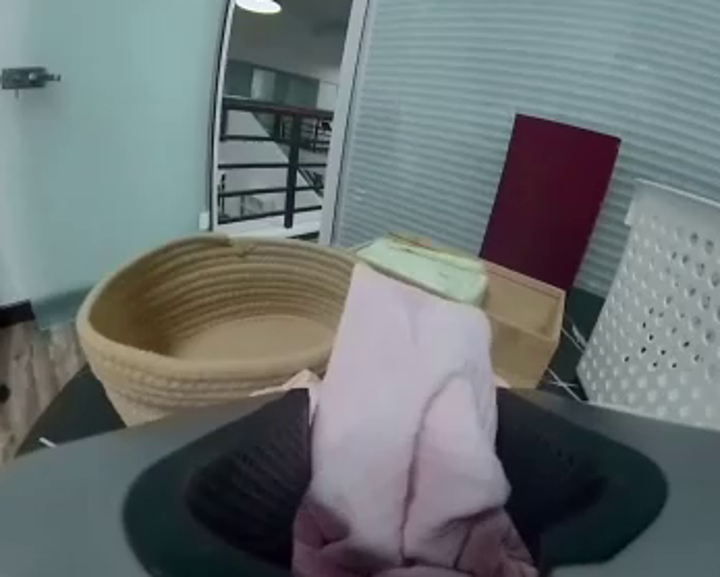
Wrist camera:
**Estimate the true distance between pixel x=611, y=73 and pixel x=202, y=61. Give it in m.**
It comes to 1.619 meters.

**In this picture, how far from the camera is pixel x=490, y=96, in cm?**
Approximately 53.9 centimeters.

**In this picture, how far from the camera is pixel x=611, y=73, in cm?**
Estimated at 37.6 centimeters.

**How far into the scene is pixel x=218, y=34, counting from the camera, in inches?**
The camera is 45.7 inches from pixel x=218, y=34.

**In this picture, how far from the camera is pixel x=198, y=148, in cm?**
Roughly 140.4 centimeters from the viewpoint.

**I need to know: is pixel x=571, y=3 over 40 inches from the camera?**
no

